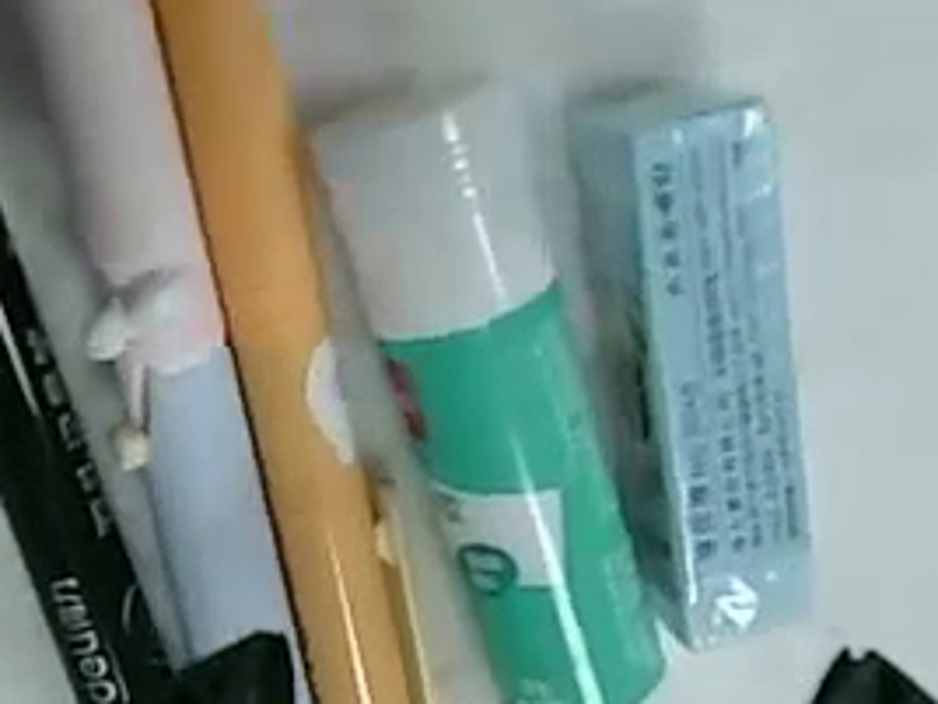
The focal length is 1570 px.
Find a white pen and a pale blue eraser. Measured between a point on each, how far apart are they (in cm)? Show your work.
White pen: pixel (96, 145), depth ≈ 15.9 cm
Pale blue eraser: pixel (708, 355), depth ≈ 17.0 cm
Offset across the image ≈ 6.7 cm
Depth offset = 17.0 - 15.9 = 1.1 cm
Straight-line distance = √(offset across the image² + depth offset²) = √(6.7² + 1.1²) = 6.8 cm
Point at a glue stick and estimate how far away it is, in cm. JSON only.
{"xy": [505, 425], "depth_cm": 16.7}
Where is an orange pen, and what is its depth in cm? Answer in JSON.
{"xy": [257, 288], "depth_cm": 16.4}
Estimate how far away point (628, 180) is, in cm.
16.6
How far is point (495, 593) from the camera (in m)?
0.175
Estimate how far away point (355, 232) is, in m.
0.166
